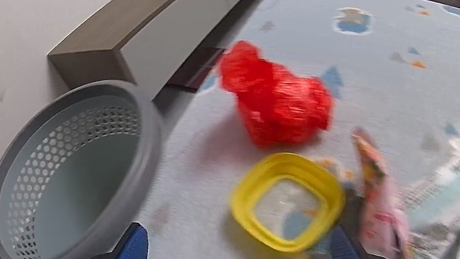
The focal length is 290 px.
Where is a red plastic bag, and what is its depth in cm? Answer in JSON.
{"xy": [283, 107], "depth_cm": 21.8}
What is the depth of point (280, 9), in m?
0.410
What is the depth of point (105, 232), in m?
0.213
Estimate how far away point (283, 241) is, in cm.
19.6
